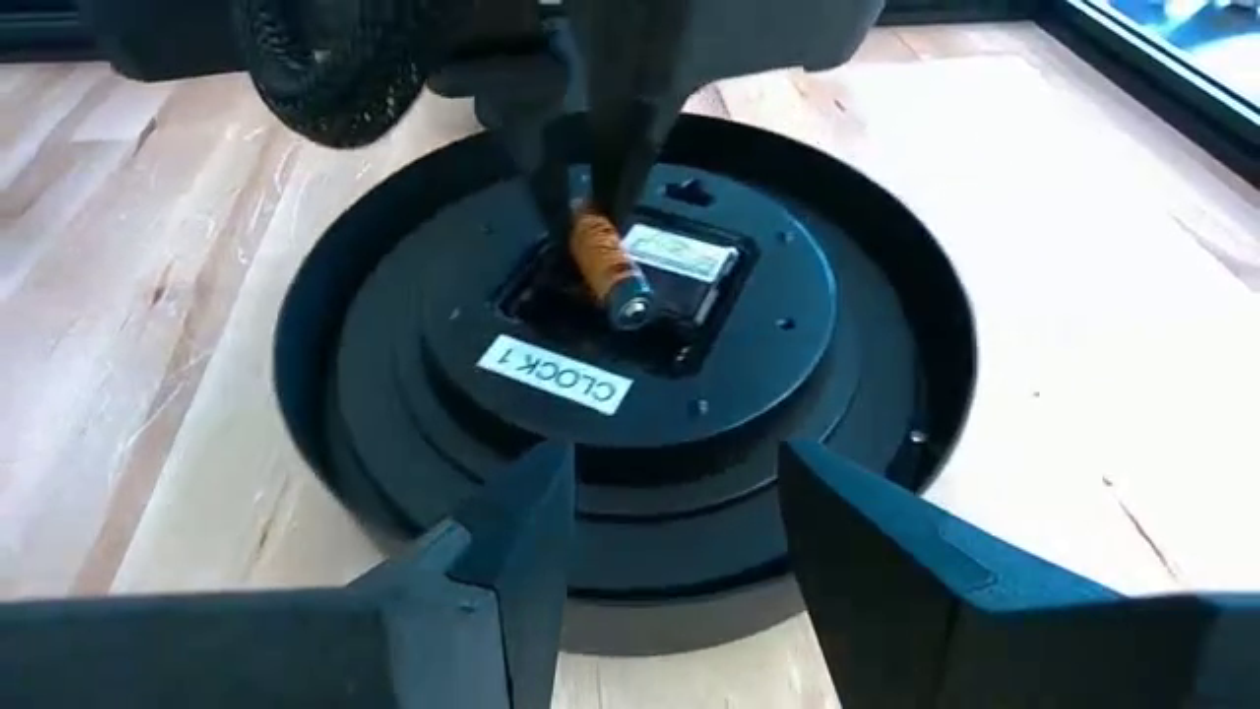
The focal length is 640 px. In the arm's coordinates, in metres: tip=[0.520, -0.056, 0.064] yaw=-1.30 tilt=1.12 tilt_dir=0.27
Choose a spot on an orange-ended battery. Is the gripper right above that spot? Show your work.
Orange-ended battery: at (611, 272)
Where the gripper would land: (670, 596)
Gap right in the image ≈ -0.015 m
Gap up in the image ≈ 0.074 m
Image right, in the arm's axes = (cos(yaw), sin(yaw)) = (cos(-1.30), sin(-1.30)) = (0.267, -0.964)
Image up, in the arm's axes = (-sin(yaw), cos(yaw)) = (0.964, 0.267)
Move = gap right × image right + gap up × image up = -0.015 × (0.267, -0.964) + 0.074 × (0.964, 0.267) = (0.067, 0.034) m
New position = tip + move = (0.520, -0.056) + (0.067, 0.034) = (0.587, -0.022) m
Length of the move = √(0.067² + 0.034²) = 0.075 m
Lined up (within 0.02 m)? 0.075 ≥ 0.02, so no
